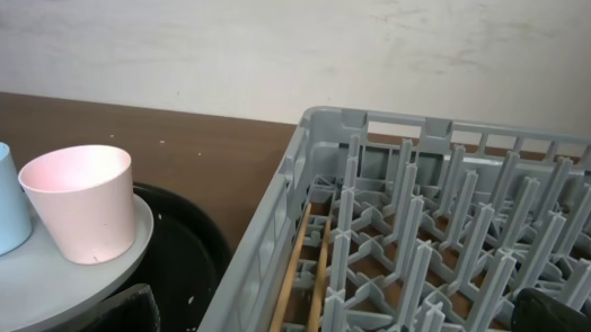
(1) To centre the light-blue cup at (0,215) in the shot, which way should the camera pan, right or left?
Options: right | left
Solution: left
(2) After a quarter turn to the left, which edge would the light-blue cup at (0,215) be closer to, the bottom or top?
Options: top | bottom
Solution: bottom
